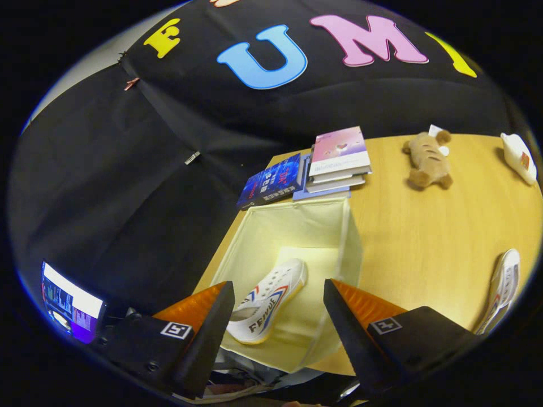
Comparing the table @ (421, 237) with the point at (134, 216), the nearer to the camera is the table @ (421, 237).
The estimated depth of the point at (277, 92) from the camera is 60.5 centimeters.
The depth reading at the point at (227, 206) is 107.9 centimeters.
